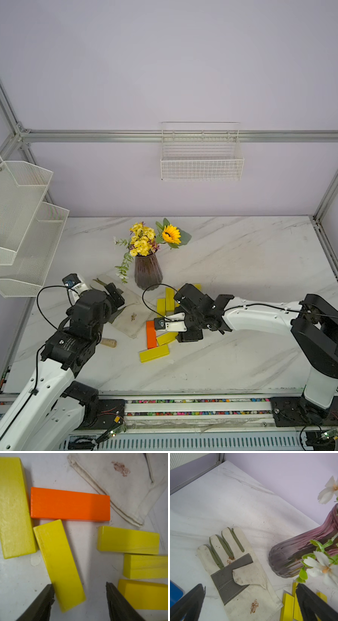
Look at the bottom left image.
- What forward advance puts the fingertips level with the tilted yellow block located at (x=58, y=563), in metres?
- 0.013m
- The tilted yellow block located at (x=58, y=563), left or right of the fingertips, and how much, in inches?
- left 0.9in
